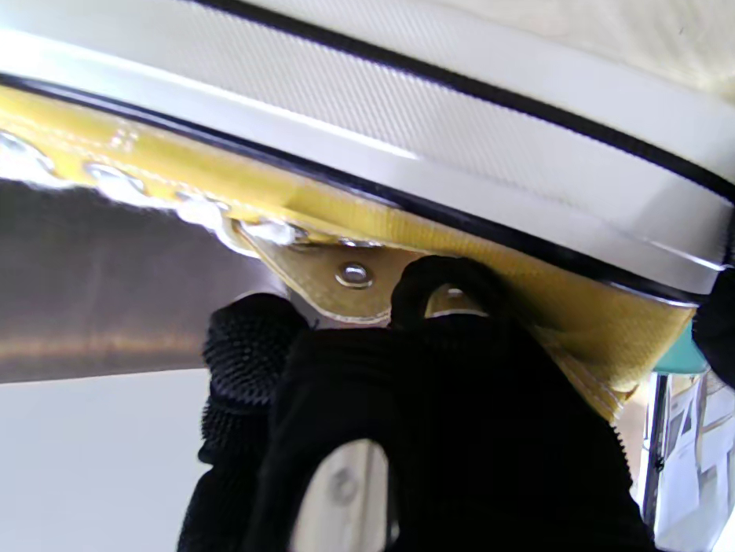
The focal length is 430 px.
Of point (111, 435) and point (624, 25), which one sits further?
point (111, 435)

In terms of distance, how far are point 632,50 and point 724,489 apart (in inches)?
78.95

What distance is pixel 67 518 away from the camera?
456mm

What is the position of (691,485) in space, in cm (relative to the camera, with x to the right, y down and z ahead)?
(99.9, 65.1, 120.3)

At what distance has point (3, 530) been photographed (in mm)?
426

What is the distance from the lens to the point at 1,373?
42.9 centimetres

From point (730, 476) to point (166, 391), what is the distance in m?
1.99

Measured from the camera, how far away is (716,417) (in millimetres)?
1354

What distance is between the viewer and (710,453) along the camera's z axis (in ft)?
4.33

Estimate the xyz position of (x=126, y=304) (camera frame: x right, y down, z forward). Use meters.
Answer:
(-0.245, 0.029, 0.478)

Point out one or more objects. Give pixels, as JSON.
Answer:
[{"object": "white sole", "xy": [465, 125]}]

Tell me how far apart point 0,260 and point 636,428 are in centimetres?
115.0

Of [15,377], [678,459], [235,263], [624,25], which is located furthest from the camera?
[678,459]

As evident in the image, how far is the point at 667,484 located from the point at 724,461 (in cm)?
60.8

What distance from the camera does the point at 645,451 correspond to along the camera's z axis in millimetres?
982

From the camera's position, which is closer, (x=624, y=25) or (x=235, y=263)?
(x=624, y=25)

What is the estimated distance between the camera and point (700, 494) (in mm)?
1267

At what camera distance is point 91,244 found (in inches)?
18.19
